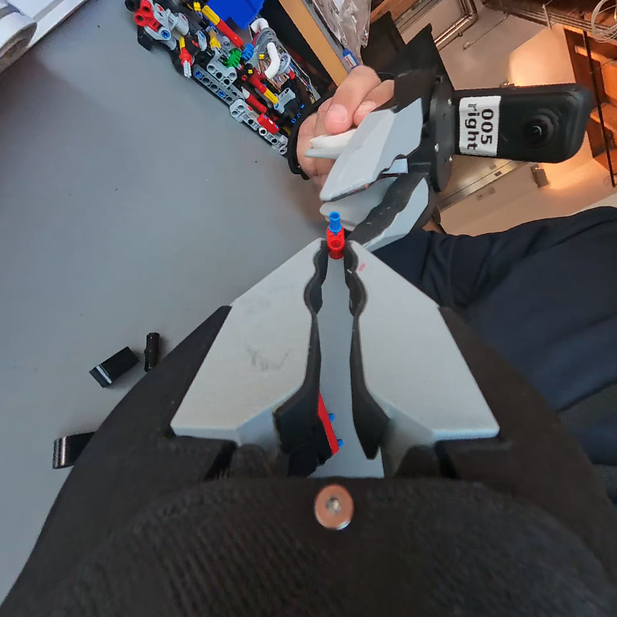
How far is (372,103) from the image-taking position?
18.7 centimetres

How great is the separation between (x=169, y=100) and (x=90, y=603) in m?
0.274

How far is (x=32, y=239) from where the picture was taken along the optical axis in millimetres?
133

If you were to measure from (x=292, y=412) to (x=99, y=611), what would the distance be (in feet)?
0.122

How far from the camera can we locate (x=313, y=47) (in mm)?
550

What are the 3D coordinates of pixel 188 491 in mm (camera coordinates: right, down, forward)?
(-18, 28, 57)

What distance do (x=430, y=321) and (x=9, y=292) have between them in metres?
0.138

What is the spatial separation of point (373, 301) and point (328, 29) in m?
0.760

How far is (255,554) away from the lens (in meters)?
0.050

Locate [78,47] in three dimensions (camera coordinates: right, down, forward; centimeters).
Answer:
(-13.0, -15.1, 18.8)

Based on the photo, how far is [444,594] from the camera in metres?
0.044

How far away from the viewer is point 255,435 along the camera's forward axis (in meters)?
0.069

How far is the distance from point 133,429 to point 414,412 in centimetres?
5.5

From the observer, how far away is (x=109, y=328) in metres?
0.143

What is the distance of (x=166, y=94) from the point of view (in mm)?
234

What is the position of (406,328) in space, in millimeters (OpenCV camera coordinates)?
(27, 5, 86)

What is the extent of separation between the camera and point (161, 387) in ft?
0.255

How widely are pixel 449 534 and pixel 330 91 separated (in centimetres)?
76.4
